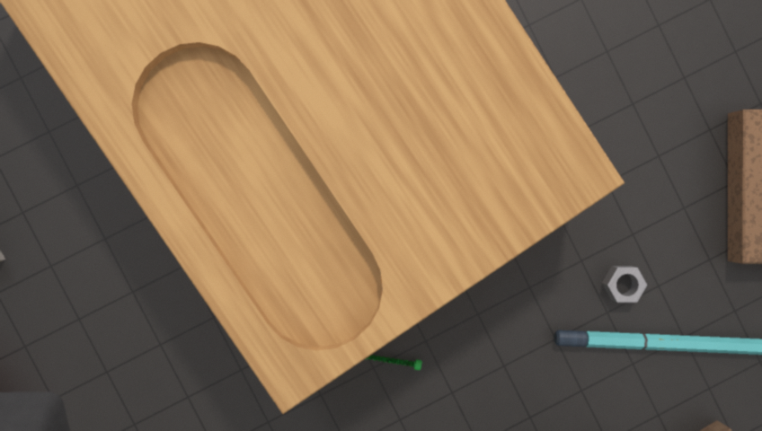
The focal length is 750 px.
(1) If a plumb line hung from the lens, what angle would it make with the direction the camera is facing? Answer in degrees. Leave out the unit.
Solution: 2
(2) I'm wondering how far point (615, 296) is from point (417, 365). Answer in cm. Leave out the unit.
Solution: 9.7
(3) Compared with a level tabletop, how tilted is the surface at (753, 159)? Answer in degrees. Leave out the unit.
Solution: 0
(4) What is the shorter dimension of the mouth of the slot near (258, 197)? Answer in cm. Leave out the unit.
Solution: 4.7
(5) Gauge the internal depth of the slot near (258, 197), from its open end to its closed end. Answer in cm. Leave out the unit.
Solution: 0.8
